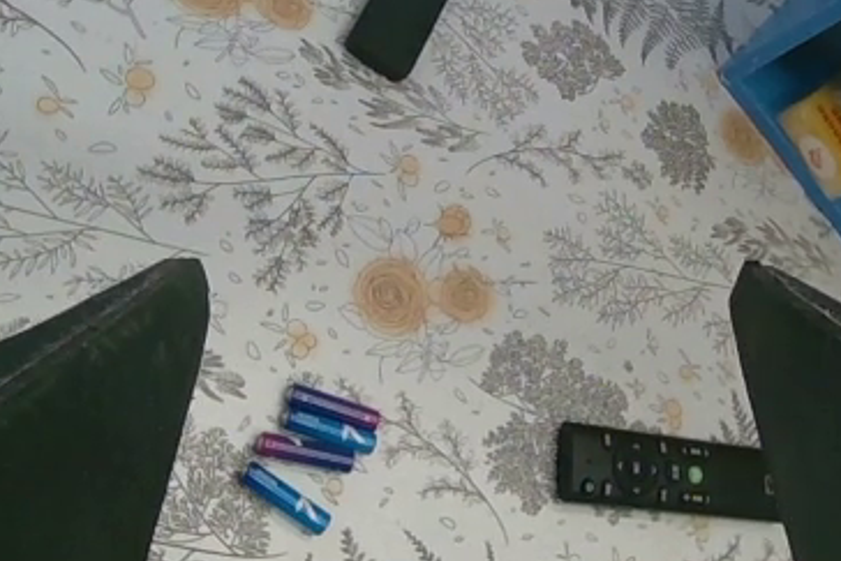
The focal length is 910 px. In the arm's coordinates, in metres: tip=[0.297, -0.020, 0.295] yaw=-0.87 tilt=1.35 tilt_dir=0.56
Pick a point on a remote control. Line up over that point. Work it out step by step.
Remote control: pixel (606, 465)
Spot straight below the gripper: (133, 462)
Offset right in the image ~ 0.225 m
Offset up in the image ~ 0.011 m
Image right, in the arm's axes = (cos(yaw), sin(yaw)) = (cos(-0.87), sin(-0.87)) = (0.645, -0.764)
Image up, in the arm's axes = (-sin(yaw), cos(yaw)) = (0.764, 0.645)
Move = offset right * image right + offset up * image up = 0.225 * (0.645, -0.764) + 0.011 * (0.764, 0.645) = (0.154, -0.165) m
Goal = tip + move = (0.297, -0.020) + (0.154, -0.165) = (0.451, -0.185) m
Distance to move = sqrt(0.154**2 + (-0.165)**2) = 0.226 m
Lined up before moving (within 0.02 m)? 0.226 >= 0.02, so no
